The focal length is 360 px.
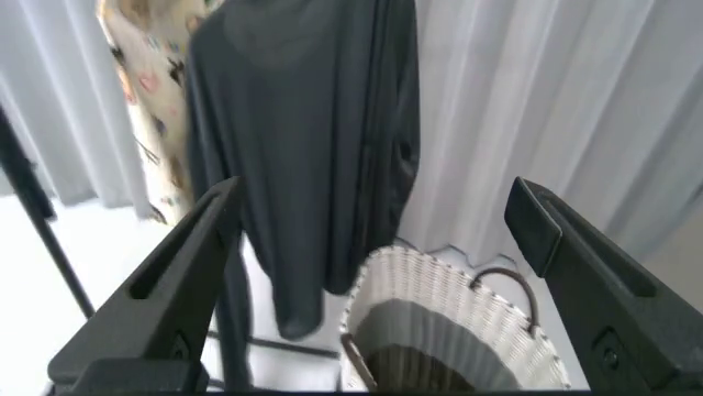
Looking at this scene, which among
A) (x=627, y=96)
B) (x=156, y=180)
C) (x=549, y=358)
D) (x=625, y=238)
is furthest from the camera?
(x=625, y=238)

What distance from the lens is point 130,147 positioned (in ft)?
4.591

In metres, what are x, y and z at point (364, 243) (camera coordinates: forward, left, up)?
(0.747, -0.031, -0.099)

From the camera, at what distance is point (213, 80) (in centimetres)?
42.3

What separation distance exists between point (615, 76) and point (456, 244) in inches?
32.03

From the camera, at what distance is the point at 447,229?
1.476m

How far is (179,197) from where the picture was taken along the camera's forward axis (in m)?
0.460

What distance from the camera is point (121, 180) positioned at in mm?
1539

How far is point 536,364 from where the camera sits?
2.071 ft

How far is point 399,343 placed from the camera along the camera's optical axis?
919 mm

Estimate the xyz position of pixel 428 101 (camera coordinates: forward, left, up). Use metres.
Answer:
(1.162, -0.262, 0.310)

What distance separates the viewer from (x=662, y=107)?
1.066 m

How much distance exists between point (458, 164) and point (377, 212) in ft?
2.105

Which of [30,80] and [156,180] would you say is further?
[30,80]

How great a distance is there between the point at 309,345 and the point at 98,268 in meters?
0.802

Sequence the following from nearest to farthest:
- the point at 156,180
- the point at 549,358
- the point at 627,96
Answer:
the point at 156,180, the point at 549,358, the point at 627,96

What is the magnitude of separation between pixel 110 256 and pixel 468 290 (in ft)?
4.083

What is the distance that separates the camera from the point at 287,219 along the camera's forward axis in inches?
23.24

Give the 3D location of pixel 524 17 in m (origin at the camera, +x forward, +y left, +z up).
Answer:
(0.998, -0.500, 0.510)

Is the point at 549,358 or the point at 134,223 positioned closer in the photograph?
the point at 549,358

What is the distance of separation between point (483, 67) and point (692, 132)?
2.211 ft

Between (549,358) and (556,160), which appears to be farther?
(556,160)

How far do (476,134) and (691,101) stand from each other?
1.970 feet
